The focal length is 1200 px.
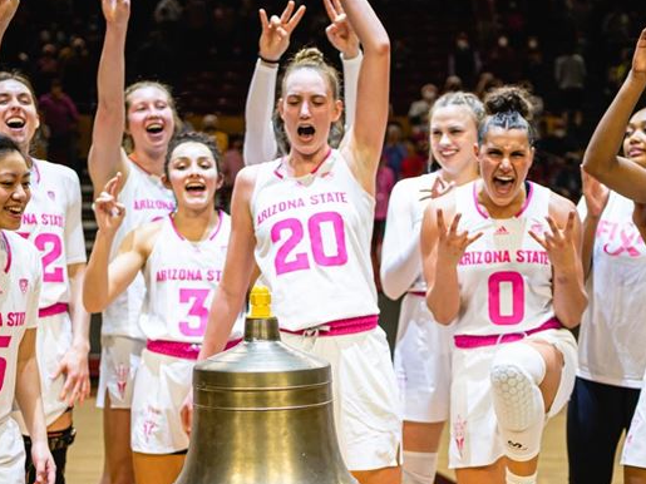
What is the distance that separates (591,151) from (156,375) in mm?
1778

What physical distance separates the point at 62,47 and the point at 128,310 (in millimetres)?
11968

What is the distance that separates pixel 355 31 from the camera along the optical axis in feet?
13.2

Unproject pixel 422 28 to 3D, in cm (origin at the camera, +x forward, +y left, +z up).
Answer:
(1837, -152, 327)

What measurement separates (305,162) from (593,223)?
134 cm

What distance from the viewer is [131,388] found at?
4.71 m

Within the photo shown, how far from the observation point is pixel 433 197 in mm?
4725

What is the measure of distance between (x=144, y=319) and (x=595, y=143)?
1.82 m

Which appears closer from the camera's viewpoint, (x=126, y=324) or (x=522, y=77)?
(x=126, y=324)

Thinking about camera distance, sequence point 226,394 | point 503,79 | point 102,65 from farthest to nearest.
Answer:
point 503,79
point 102,65
point 226,394

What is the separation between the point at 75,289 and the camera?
472cm

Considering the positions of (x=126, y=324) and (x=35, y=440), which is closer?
(x=35, y=440)

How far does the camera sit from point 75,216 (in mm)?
4885

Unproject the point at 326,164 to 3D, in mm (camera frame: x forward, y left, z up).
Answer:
(4122, -13, 265)

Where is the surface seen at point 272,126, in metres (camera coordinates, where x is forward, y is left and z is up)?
(5.01, 0.21, 0.48)

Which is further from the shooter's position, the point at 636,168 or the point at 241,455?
the point at 636,168

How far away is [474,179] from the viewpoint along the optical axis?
4.90 metres

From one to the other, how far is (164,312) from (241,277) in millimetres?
465

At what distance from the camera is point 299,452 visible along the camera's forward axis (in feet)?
6.27

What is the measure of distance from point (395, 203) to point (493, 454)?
114 centimetres

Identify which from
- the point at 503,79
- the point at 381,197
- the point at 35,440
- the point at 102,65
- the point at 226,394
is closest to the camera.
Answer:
the point at 226,394

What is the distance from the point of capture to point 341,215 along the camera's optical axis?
4.04 m

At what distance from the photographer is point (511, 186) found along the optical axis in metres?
4.36
